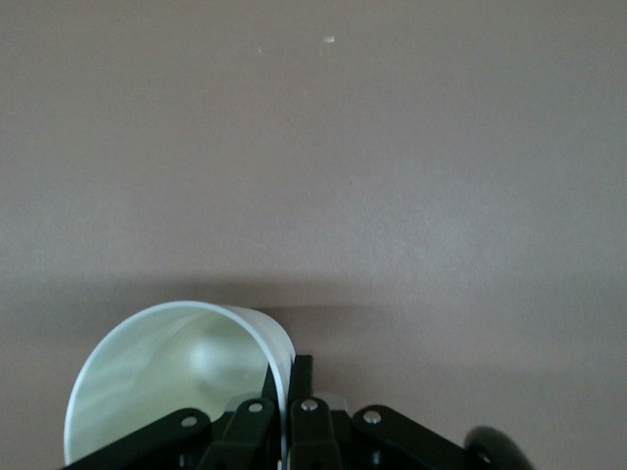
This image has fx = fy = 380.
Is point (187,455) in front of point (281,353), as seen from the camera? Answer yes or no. yes
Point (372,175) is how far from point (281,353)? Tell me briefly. Just about 10.4 cm.
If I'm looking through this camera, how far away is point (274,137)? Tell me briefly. 20.4 cm.
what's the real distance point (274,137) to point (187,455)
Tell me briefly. Approximately 15.2 cm.
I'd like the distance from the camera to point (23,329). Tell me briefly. About 19.9 cm from the camera.
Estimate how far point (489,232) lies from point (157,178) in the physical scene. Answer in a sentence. They're about 17.8 cm apart.
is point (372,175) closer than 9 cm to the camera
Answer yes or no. no
